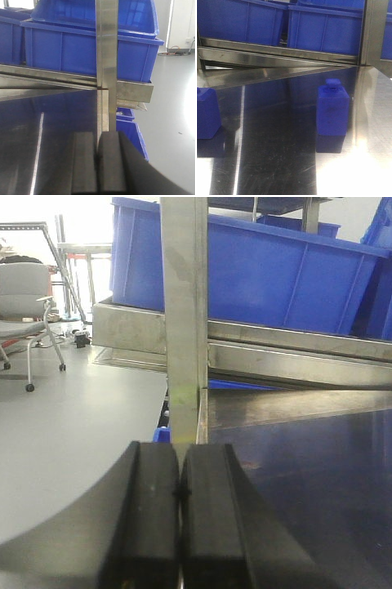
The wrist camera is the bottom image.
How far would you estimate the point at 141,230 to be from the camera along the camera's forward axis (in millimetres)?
627

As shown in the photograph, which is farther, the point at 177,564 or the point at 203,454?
the point at 203,454

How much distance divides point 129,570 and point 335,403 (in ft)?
1.81

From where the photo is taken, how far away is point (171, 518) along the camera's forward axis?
89 mm

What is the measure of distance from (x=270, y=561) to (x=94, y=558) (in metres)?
0.03

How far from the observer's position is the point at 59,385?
2.54 meters

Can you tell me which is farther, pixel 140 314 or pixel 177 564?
pixel 140 314

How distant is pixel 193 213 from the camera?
0.54 metres

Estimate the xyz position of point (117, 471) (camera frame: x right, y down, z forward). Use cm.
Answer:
(-2.0, 2.0, 10.0)

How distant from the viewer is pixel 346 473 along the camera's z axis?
0.42 m

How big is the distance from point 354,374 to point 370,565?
1.293ft

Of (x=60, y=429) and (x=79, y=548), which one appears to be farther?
(x=60, y=429)

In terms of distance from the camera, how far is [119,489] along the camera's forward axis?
3.56 inches

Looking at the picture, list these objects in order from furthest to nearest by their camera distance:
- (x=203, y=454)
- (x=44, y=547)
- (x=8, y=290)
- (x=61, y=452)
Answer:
(x=8, y=290), (x=61, y=452), (x=203, y=454), (x=44, y=547)

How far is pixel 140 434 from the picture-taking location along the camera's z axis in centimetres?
196.1

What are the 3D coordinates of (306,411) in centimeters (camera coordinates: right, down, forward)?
(14.9, 2.6, 56.1)

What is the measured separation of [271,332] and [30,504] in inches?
47.23

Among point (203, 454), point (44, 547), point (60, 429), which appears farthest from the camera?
point (60, 429)

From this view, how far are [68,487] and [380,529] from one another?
1399mm

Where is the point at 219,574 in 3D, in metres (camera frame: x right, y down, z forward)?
(0.004, 0.032, 0.074)

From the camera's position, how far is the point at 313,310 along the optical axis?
727mm

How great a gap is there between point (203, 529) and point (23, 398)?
2517 mm

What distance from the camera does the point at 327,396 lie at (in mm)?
611
